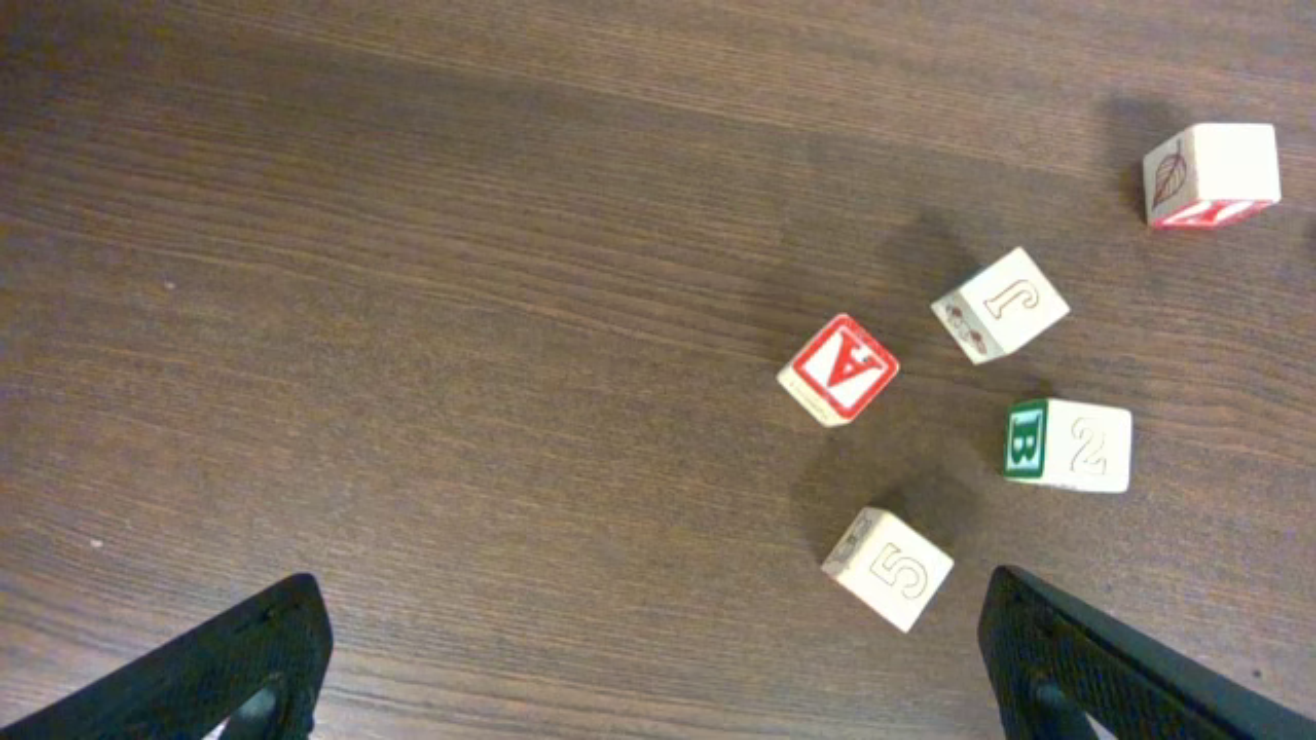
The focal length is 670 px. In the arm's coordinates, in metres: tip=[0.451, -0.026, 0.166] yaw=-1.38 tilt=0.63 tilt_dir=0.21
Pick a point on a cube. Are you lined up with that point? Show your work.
Cube: at (1214, 167)
Where the gripper would land if lowered vertically: (662, 532)
Offset right in the image ≈ 0.212 m
Offset up in the image ≈ 0.139 m
Image right, in the arm's axes = (cos(yaw), sin(yaw)) = (cos(-1.38), sin(-1.38)) = (0.190, -0.982)
Image up, in the arm's axes = (-sin(yaw), cos(yaw)) = (0.982, 0.190)
Move = offset right · image right + offset up · image up = 0.212 · (0.190, -0.982) + 0.139 · (0.982, 0.190) = (0.177, -0.182) m
Goal = tip + move = (0.451, -0.026) + (0.177, -0.182) = (0.628, -0.208) m
Length of the move = √(0.177² + (-0.182)²) = 0.254 m
Lined up (within 0.02 m)? 0.254 ≥ 0.02, so no
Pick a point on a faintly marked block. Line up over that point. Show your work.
Faintly marked block: at (1008, 305)
Where the gripper would land if lowered vertically: (662, 532)
Offset right in the image ≈ 0.128 m
Offset up in the image ≈ 0.084 m
Image right, in the arm's axes = (cos(yaw), sin(yaw)) = (cos(-1.38), sin(-1.38)) = (0.190, -0.982)
Image up, in the arm's axes = (-sin(yaw), cos(yaw)) = (0.982, 0.190)
Move = offset right · image right + offset up · image up = 0.128 · (0.190, -0.982) + 0.084 · (0.982, 0.190) = (0.107, -0.110) m
Goal = tip + move = (0.451, -0.026) + (0.107, -0.110) = (0.558, -0.136) m
Length of the move = √(0.107² + (-0.110)²) = 0.153 m
Lined up already (within 0.02 m)? 0.153 ≥ 0.02, so no
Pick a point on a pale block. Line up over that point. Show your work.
Pale block: at (844, 368)
Where the gripper would land if lowered vertically: (662, 532)
Offset right in the image ≈ 0.066 m
Offset up in the image ≈ 0.059 m
Image right, in the arm's axes = (cos(yaw), sin(yaw)) = (cos(-1.38), sin(-1.38)) = (0.190, -0.982)
Image up, in the arm's axes = (-sin(yaw), cos(yaw)) = (0.982, 0.190)
Move = offset right · image right + offset up · image up = 0.066 · (0.190, -0.982) + 0.059 · (0.982, 0.190) = (0.070, -0.054) m
Goal = tip + move = (0.451, -0.026) + (0.070, -0.054) = (0.521, -0.080) m
Length of the move = √(0.070² + (-0.054)²) = 0.088 m
Lined up already (within 0.02 m)? 0.088 ≥ 0.02, so no
